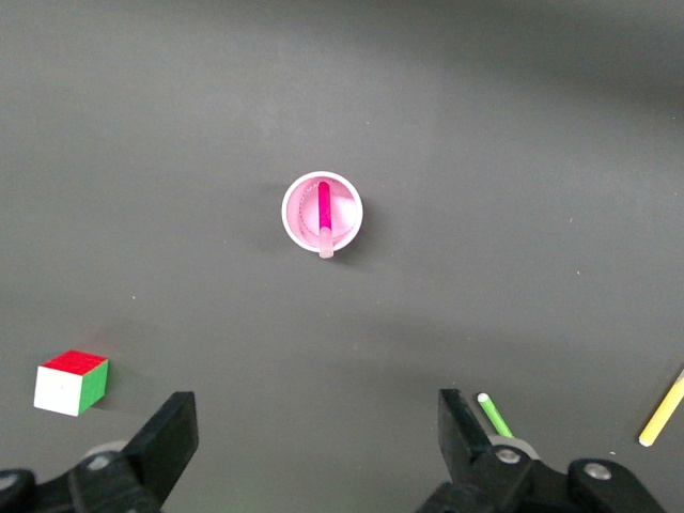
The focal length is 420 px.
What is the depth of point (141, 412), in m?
0.611
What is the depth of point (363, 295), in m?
0.568
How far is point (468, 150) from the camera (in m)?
0.533
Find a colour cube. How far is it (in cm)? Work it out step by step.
Position in the image: (71, 381)
Edges: (64, 414), (77, 350)
Apparent span = √((77 - 64)² + (414 - 350)²) = 65 px
Actual span ≈ 8.7 cm
Distance = focal length · actual span / apparent span = 420 · 8.7 / 65 = 56.2 cm
